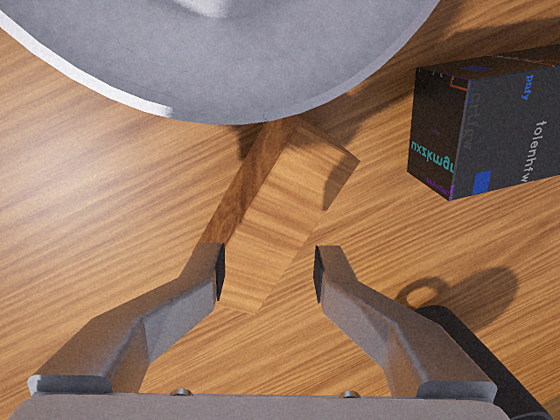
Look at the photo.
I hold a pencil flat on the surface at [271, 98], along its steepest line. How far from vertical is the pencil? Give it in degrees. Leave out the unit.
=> 13
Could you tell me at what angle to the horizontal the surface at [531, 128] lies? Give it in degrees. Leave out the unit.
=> 0
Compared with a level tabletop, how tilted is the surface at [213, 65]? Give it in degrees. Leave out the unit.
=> 58
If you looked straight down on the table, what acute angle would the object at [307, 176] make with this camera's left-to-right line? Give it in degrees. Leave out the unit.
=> 58
